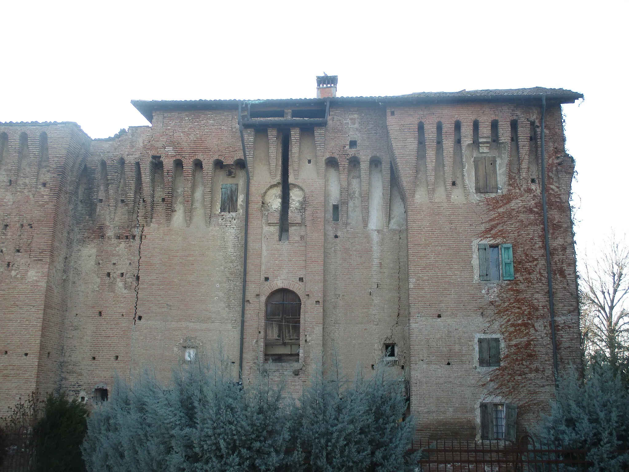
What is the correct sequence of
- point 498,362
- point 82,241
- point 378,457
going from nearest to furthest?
point 378,457, point 498,362, point 82,241

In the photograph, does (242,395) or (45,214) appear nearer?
(242,395)

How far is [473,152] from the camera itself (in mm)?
18219

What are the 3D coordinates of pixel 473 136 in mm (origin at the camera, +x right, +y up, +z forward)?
(4841, 3017, 18141)

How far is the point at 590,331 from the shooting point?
2594 cm

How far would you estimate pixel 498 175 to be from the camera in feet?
59.1

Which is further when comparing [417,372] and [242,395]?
[417,372]

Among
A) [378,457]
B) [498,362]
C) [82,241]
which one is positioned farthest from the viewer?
[82,241]

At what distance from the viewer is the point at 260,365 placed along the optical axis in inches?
496

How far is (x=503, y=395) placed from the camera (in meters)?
16.3

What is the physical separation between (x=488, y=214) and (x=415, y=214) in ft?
7.00

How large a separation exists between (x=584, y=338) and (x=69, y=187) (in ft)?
66.4

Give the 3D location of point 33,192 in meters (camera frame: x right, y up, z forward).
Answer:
(-9.02, 1.38, 19.11)

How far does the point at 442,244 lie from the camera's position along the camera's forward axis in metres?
17.5

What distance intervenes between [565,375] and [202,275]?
10.8m

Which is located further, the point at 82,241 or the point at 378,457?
the point at 82,241

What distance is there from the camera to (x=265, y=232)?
1858cm

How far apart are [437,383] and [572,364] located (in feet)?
12.0

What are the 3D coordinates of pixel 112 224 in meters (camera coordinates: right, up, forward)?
(-6.70, 0.37, 19.80)

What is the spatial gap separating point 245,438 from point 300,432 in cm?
114

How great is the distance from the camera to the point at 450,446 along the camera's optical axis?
1596 centimetres

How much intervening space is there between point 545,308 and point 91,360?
45.2 feet

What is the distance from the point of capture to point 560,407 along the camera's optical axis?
13258 mm
